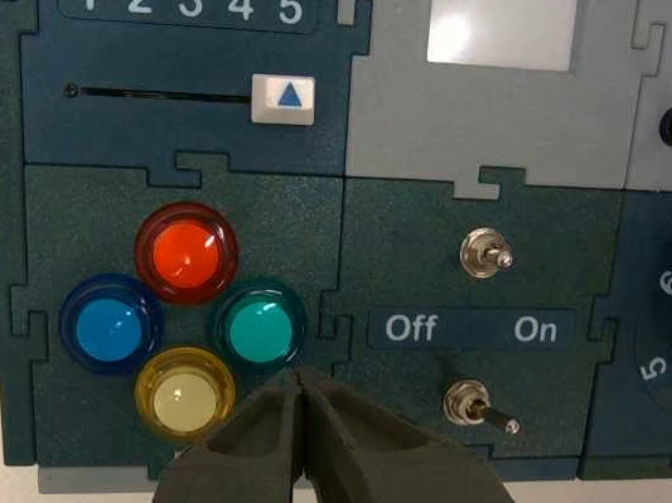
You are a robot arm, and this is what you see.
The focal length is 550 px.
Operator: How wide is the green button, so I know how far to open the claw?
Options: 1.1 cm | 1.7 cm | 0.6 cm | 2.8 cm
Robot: 2.8 cm
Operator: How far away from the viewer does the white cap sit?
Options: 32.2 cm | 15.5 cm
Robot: 15.5 cm
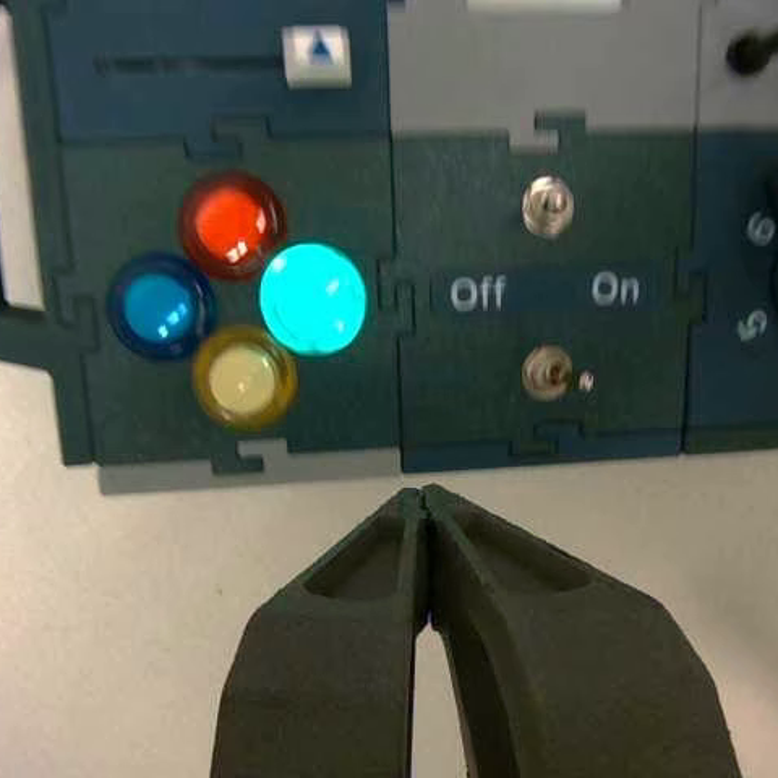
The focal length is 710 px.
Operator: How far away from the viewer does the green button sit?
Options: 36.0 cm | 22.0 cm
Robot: 22.0 cm
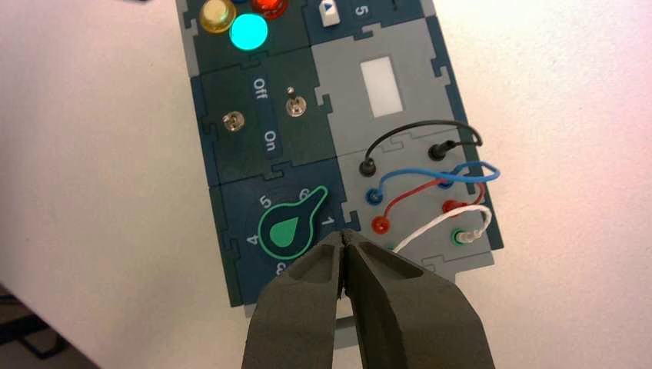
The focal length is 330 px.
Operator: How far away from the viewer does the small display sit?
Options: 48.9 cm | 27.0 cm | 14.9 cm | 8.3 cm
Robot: 27.0 cm
